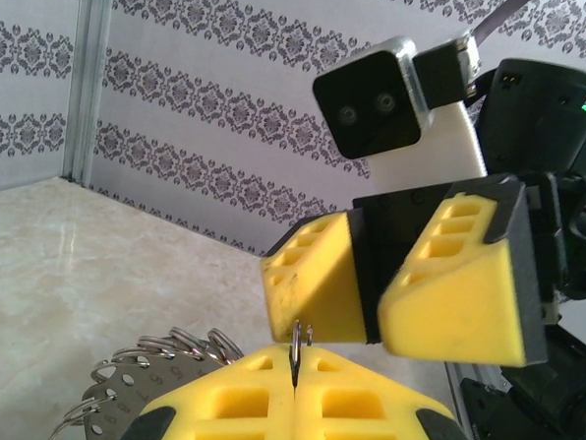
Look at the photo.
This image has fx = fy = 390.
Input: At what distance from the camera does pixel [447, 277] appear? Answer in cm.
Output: 9.8cm.
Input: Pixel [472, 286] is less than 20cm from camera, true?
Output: Yep.
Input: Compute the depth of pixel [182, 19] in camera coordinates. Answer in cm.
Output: 66.0cm.
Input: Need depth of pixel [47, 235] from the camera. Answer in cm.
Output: 51.8cm.
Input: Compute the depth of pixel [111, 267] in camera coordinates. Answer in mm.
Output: 498mm.
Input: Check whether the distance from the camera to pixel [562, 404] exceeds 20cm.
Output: Yep.
